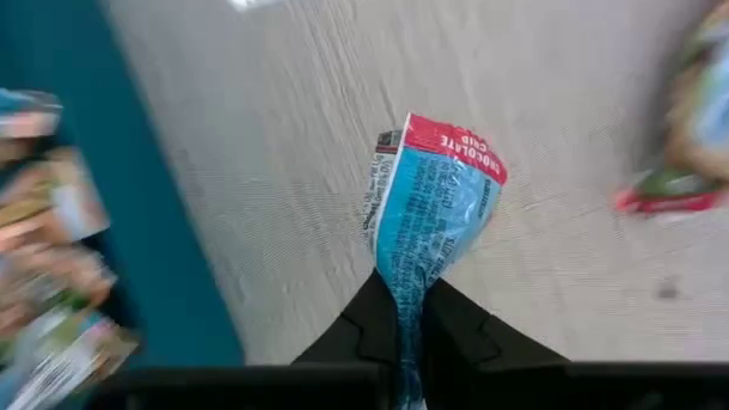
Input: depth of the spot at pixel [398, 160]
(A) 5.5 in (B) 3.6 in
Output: B
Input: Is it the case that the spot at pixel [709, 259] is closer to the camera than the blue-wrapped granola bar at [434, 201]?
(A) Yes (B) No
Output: B
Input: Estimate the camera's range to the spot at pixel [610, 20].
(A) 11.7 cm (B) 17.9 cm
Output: B
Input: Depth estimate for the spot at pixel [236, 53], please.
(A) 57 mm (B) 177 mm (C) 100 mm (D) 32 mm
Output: B
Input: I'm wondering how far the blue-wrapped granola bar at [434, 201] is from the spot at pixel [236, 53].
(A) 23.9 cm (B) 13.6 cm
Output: B
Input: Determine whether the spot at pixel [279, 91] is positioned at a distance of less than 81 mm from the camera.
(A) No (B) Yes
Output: A
